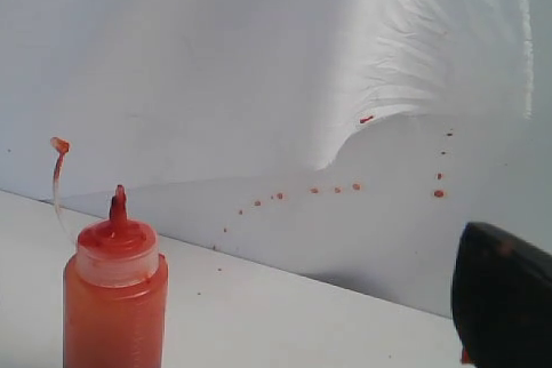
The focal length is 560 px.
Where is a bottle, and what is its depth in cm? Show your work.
Position in the image: (114, 330)
Edges: (64, 308), (165, 308)
Span in pixels = 165 − 64 = 101 px
True span ≈ 6.7 cm
Depth = focal length × true span ÷ span in pixels = 560 × 6.7 ÷ 101 = 37.1 cm
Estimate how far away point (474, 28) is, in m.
0.492
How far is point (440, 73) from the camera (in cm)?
51.8
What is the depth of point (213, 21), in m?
0.568
